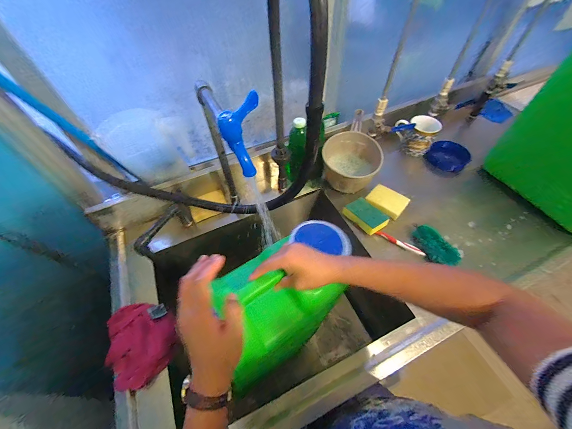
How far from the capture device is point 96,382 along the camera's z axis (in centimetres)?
56.7

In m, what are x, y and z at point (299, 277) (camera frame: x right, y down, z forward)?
(0.021, 0.100, 0.383)

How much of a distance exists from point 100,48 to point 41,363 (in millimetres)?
682

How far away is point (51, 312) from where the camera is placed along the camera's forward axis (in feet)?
1.96

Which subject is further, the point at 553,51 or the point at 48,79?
the point at 553,51

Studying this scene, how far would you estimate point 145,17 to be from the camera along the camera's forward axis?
20.16 inches

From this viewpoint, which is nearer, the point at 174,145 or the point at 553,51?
the point at 174,145

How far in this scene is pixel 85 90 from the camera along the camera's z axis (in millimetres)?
548

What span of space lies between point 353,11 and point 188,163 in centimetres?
156.1

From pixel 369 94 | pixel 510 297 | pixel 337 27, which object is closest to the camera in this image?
pixel 510 297

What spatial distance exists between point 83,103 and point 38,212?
316 millimetres

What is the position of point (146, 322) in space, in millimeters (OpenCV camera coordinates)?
(-295, 228, 509)

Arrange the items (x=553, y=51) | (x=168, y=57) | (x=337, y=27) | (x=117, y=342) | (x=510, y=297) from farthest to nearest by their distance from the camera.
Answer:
(x=553, y=51)
(x=337, y=27)
(x=168, y=57)
(x=117, y=342)
(x=510, y=297)

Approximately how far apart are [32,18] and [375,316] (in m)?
1.08

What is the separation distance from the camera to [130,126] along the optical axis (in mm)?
605

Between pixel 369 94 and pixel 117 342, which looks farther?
pixel 369 94

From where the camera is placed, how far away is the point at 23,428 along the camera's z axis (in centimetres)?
41.3

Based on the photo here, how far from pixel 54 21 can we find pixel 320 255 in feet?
2.23

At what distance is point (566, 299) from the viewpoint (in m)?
1.36

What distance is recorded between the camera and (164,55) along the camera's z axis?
563 mm

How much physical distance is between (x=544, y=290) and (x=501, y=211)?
1201mm

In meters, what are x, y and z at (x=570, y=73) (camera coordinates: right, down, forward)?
(0.623, -0.309, 0.528)

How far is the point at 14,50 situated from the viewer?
46.3 cm
